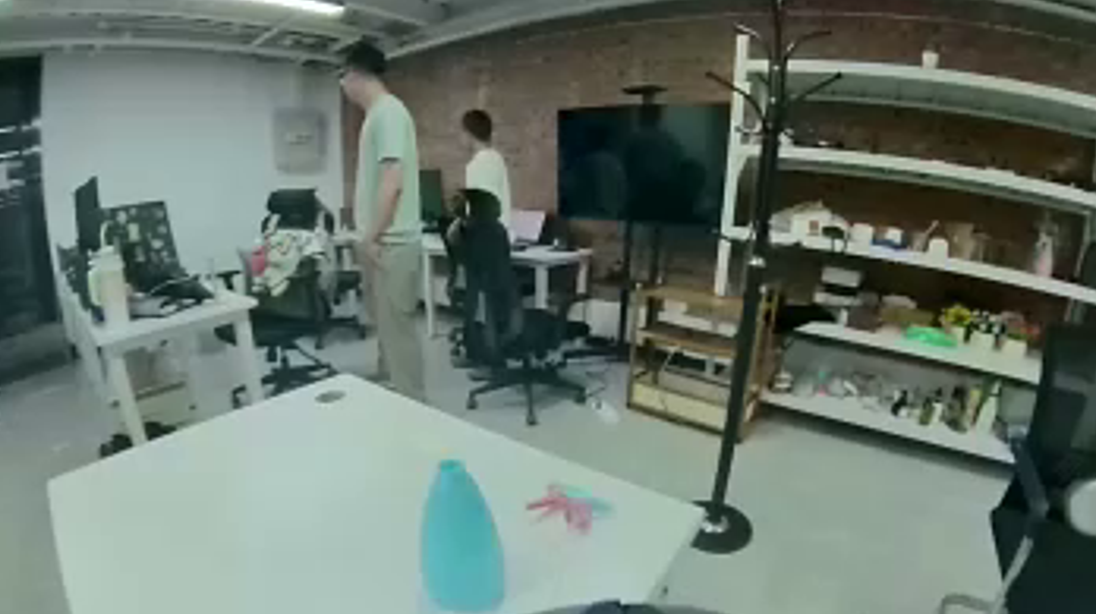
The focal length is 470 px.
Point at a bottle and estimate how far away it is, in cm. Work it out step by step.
Pixel: (464, 533)
Edges: (420, 536), (499, 536)
Size in pixels = 499 − 420 = 79 px
Actual size ≈ 7.3 cm
Distance from the camera = focal length × actual size / size in pixels = 470 × 7.3 / 79 = 43.4 cm
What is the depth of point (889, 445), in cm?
234.4
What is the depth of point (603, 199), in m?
2.941
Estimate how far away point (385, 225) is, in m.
1.868
